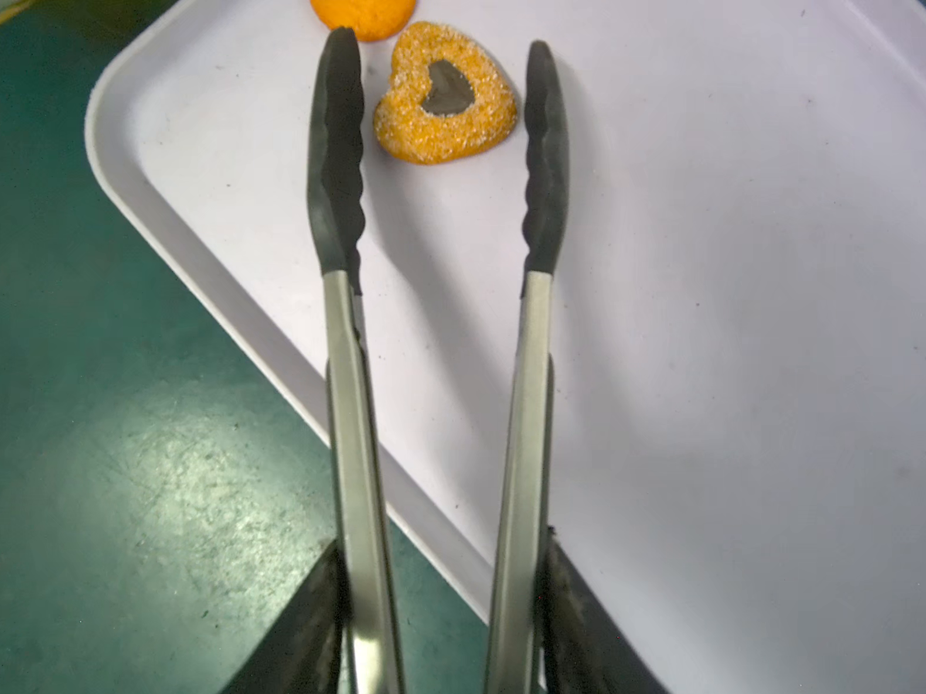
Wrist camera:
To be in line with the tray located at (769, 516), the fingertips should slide 12.5 cm right.
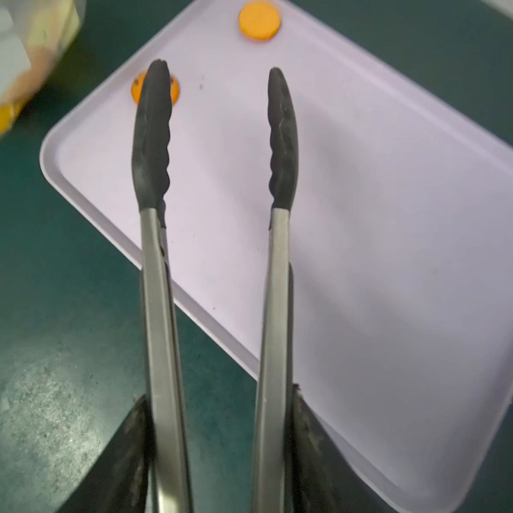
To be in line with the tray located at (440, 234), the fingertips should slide 18.6 cm right.
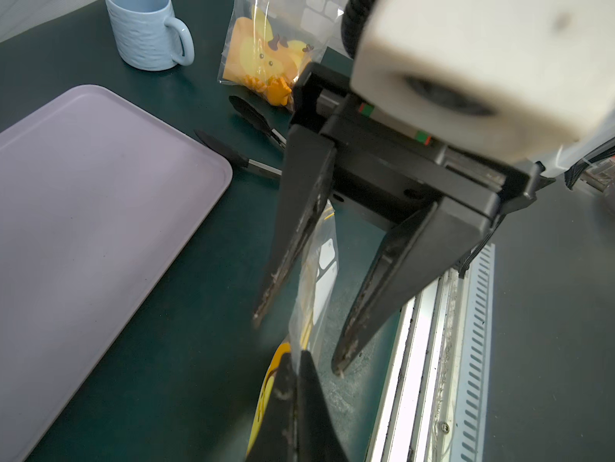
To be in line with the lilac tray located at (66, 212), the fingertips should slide 27.6 cm left.
